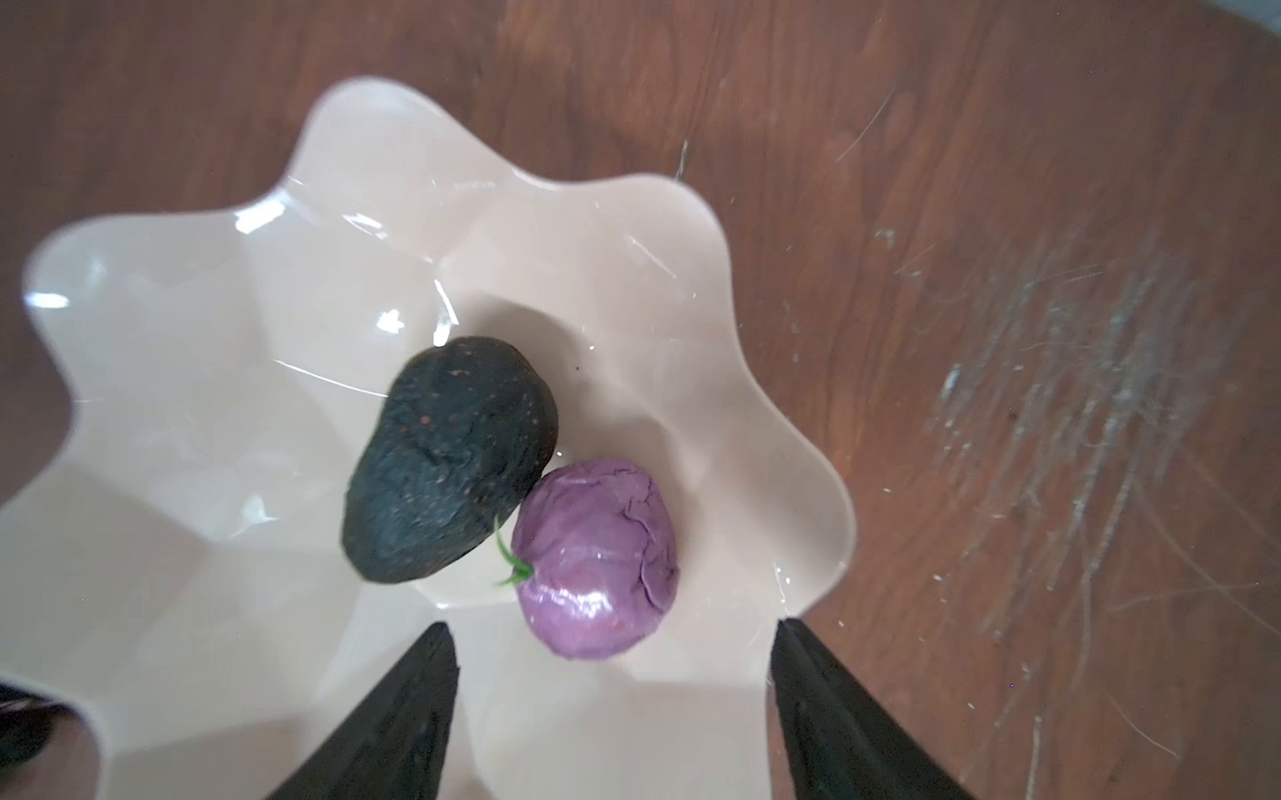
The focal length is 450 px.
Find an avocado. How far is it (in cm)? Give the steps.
Location: (448, 461)
Opposite edges: (400, 583), (505, 342)
Size in the image = sqrt((505 - 400)**2 + (583 - 342)**2) = 263 px
Physical size ~ 8.3 cm
Depth = focal length * physical size / size in the image = 450 * 8.3 / 263 = 14.2 cm
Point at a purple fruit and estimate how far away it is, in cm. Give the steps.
Location: (596, 557)
Opposite edges: (530, 566), (676, 550)
Size in the image = sqrt((676 - 530)**2 + (566 - 550)**2) = 147 px
Physical size ~ 4.6 cm
Depth = focal length * physical size / size in the image = 450 * 4.6 / 147 = 14.1 cm
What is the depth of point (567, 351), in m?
0.168
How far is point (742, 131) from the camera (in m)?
0.200
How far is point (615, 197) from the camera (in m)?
0.131
